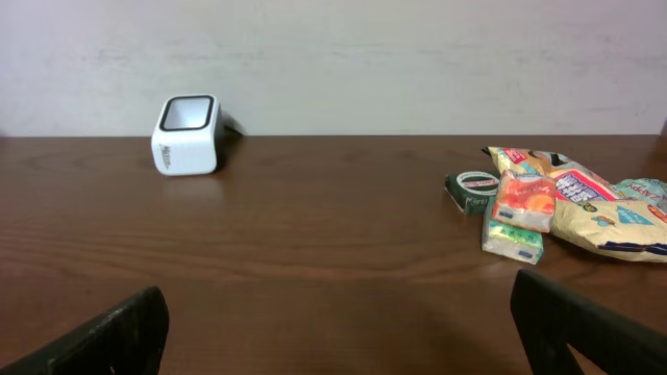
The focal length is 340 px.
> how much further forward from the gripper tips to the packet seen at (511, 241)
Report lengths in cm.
20.8 centimetres
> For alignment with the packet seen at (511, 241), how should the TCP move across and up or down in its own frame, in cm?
17.7 centimetres to the right, 11.6 centimetres down
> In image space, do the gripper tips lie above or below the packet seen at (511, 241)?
below
